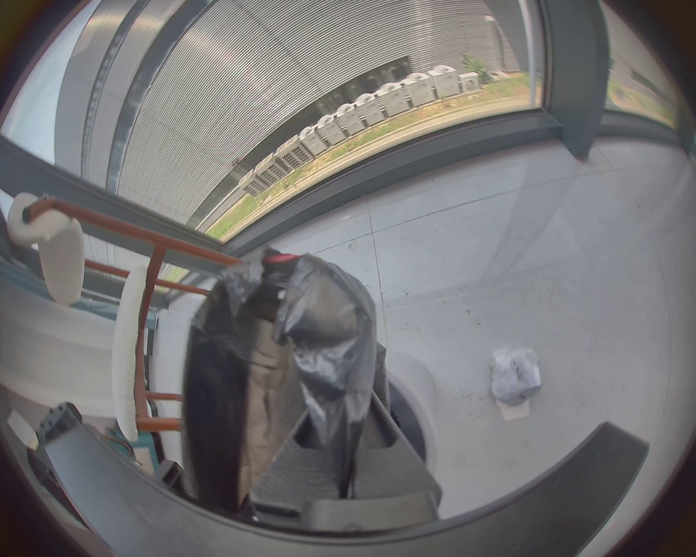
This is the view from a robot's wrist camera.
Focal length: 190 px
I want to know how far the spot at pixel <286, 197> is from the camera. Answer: 24.8 inches
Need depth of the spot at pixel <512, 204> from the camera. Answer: 13.0 inches
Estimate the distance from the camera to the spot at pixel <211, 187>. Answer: 22.6 inches
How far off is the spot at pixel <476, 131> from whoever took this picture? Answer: 13.8 inches
